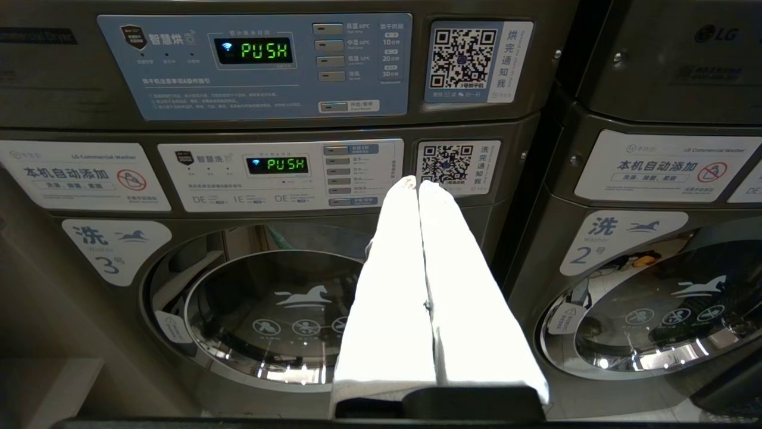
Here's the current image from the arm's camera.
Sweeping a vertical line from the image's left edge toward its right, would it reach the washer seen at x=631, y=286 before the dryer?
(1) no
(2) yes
1
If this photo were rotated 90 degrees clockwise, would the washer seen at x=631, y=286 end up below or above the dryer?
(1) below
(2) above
1
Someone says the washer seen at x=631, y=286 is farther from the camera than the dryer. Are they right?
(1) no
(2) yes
2
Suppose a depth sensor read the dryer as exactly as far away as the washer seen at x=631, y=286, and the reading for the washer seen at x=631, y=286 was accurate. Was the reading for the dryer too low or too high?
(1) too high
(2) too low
1
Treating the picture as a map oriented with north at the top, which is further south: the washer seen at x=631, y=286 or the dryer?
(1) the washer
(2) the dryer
1
